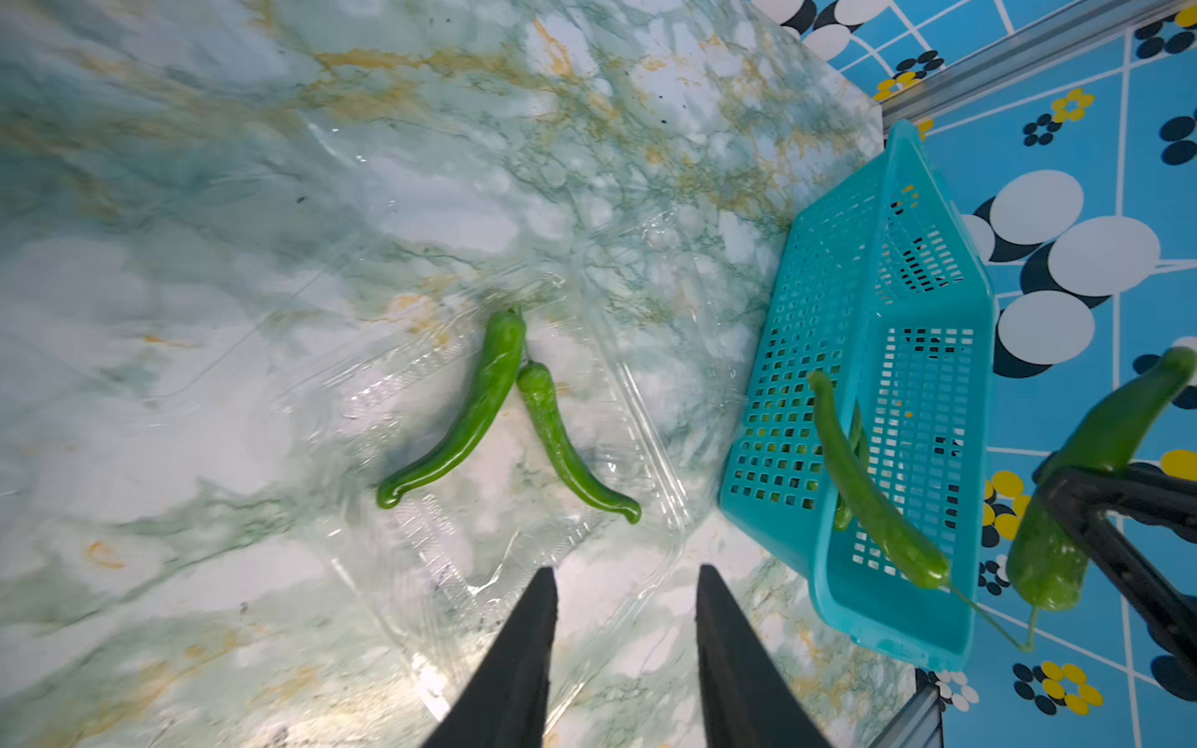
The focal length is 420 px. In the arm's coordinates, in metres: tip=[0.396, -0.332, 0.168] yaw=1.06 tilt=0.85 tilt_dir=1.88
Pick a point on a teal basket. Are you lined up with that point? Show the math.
Teal basket: at (843, 272)
Going straight down, the gripper lands at: (437, 486)
Offset right in the image ≈ 0.254 m
Offset up in the image ≈ 0.129 m
Image right, in the arm's axes = (cos(yaw), sin(yaw)) = (cos(1.06), sin(1.06)) = (0.489, 0.872)
Image up, in the arm's axes = (-sin(yaw), cos(yaw)) = (-0.872, 0.489)
Move = offset right × image right + offset up × image up = 0.254 × (0.489, 0.872) + 0.129 × (-0.872, 0.489) = (0.012, 0.285) m
Target = tip + move = (0.396, -0.332) + (0.012, 0.285) = (0.408, -0.047) m
Length of the move = √(0.012² + 0.285²) = 0.285 m
Lined up (within 0.02 m)? 0.285 ≥ 0.02, so no
